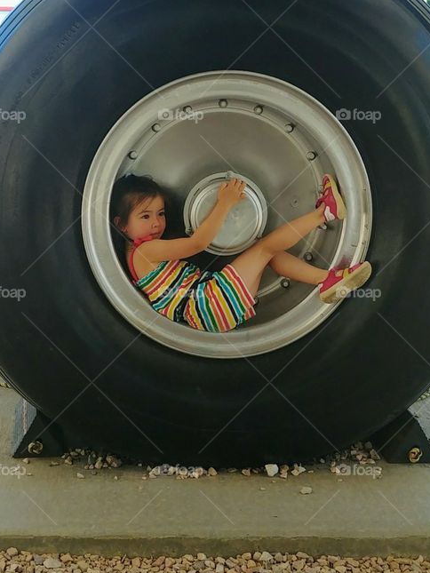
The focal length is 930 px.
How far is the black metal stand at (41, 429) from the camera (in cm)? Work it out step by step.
Edges: (22, 400), (22, 459)
Physical size ≈ 12.8 cm
Size in the image = 459 − 400 = 59 px
Depth = focal length × physical size ÷ size in the image = 930 × 12.8 ÷ 59 = 201.8 cm
